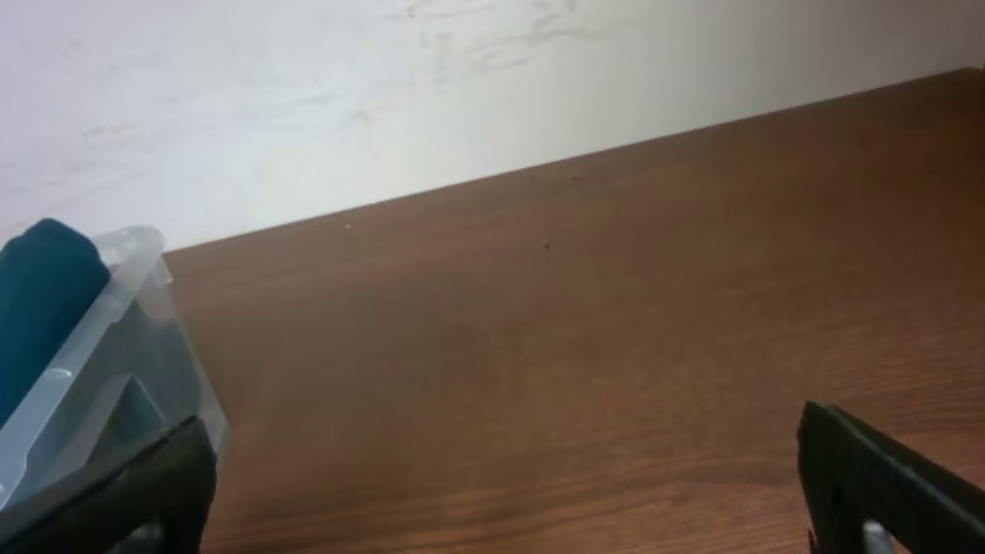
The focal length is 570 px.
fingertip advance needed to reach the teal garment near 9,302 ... 12 cm
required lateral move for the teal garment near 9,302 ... left
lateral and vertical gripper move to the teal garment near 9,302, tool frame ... left: 19 cm, down: 4 cm
